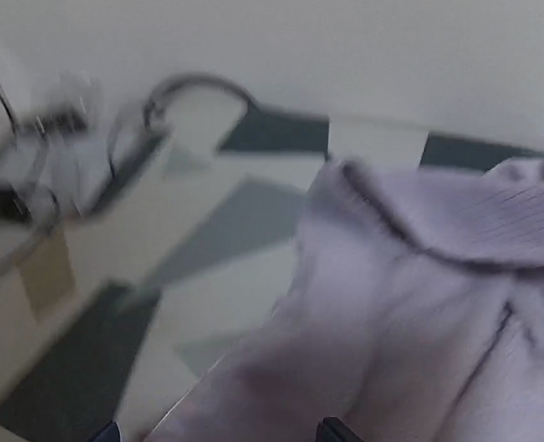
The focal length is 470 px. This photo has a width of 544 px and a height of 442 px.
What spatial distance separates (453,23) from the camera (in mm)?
341

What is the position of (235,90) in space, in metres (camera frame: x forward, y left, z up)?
(0.454, 0.033, 0.127)

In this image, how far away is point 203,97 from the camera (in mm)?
467

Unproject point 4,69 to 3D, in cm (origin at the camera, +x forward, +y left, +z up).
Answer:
(51.7, 32.1, 20.5)

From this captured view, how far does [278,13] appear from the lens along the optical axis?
0.393 metres

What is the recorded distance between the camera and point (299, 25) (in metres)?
0.393

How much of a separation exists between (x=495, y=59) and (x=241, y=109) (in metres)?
0.231

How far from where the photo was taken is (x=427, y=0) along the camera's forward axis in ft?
1.111

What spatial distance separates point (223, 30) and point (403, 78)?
0.163 metres

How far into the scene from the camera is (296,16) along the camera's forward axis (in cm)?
38.9

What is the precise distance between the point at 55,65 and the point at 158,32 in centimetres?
14.7

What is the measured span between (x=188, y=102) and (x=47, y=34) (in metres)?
0.190

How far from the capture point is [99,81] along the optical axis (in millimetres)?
494

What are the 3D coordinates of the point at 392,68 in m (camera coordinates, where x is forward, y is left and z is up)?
(0.386, -0.102, 0.132)

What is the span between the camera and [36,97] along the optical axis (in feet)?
1.731

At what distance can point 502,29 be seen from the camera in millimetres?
326
